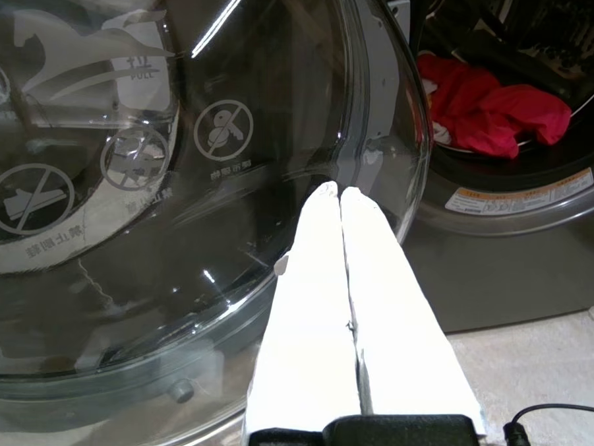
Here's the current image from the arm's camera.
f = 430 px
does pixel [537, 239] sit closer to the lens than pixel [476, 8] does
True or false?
true

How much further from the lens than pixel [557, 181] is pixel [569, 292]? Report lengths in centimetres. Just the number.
15.8

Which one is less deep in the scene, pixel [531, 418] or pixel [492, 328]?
pixel [531, 418]

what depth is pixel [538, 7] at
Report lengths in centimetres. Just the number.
95.5

